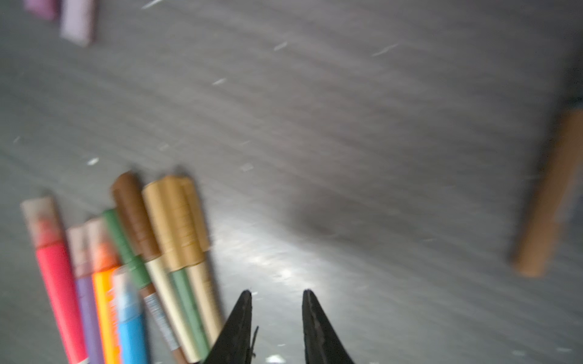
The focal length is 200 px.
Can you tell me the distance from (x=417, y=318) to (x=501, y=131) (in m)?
0.111

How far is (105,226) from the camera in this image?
14.9 centimetres

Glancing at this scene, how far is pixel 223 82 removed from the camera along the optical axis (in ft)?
0.423

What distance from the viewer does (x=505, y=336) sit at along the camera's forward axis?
120mm

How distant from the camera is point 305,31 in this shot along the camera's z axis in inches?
4.61

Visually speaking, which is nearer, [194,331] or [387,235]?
[387,235]

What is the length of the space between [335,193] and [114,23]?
17.9cm

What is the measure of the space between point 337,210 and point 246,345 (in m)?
0.081

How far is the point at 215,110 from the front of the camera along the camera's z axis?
132 mm

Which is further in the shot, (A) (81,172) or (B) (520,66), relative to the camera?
(A) (81,172)

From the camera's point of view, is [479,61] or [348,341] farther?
[479,61]

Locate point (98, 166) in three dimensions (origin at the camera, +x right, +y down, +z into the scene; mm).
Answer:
(-135, -12, 153)

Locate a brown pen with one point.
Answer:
(548, 194)

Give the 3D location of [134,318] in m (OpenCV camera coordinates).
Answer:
(-0.110, 0.096, 0.155)

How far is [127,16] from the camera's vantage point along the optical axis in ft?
0.438

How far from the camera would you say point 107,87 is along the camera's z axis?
143mm

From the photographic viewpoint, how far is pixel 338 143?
0.122 m

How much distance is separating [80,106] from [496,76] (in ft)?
0.852
